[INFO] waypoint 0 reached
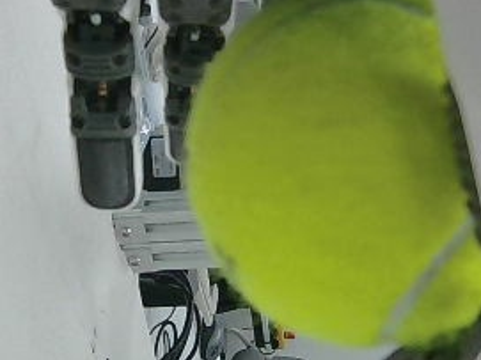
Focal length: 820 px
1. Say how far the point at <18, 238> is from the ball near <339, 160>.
371 millimeters
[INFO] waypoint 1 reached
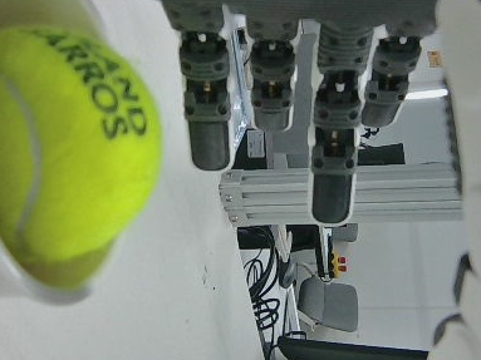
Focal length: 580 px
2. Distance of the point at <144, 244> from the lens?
446 millimeters
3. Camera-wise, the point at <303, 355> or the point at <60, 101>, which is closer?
The point at <60, 101>
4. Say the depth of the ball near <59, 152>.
151 millimeters
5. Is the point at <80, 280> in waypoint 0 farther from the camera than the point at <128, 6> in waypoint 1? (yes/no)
Yes
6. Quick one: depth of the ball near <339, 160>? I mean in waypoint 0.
108 millimeters
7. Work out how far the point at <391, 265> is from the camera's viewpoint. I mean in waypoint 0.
111 millimeters
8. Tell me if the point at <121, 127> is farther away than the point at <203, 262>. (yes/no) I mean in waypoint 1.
No
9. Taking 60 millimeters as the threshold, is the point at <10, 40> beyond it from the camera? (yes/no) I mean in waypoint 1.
Yes
